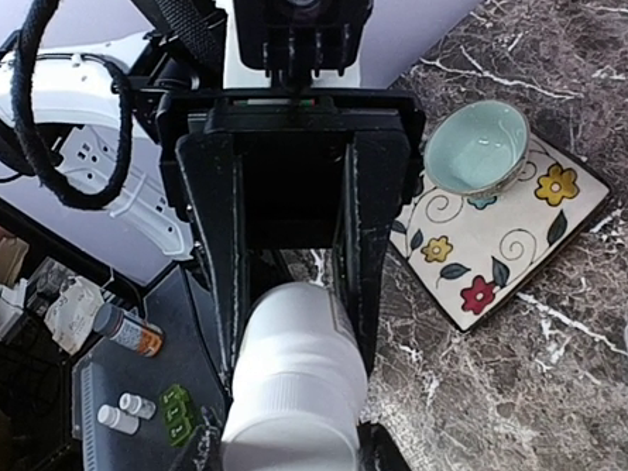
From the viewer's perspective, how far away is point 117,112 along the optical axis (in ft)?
0.984

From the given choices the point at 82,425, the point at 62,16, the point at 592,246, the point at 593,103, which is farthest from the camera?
the point at 82,425

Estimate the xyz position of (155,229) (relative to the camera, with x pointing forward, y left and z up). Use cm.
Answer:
(51.4, 17.4, 0.6)

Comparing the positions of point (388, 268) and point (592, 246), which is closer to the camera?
point (592, 246)

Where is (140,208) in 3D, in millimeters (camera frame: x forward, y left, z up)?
(499, 187, 28)

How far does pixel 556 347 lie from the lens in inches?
15.41

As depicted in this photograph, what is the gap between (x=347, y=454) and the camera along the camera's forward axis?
8.6cm

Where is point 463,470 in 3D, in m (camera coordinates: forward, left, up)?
(0.386, -0.135, -0.211)

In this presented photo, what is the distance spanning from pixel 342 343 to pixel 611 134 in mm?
478

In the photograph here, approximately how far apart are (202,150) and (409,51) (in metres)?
0.695

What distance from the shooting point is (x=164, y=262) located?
2.787ft

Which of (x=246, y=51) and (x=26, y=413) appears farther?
(x=26, y=413)

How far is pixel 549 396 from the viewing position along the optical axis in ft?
1.226

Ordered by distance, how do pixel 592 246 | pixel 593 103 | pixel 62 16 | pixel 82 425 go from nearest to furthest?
pixel 592 246 → pixel 593 103 → pixel 62 16 → pixel 82 425

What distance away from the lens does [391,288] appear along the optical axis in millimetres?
542

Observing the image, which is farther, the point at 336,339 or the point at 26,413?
the point at 26,413

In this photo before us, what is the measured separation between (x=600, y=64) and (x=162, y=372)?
2.450ft

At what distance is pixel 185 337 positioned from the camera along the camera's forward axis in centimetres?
71.3

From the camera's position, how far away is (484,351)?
434 mm

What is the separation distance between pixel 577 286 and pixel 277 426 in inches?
16.09

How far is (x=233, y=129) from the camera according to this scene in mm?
159

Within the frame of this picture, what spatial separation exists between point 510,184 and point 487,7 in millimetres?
384

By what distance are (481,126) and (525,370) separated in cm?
26.0
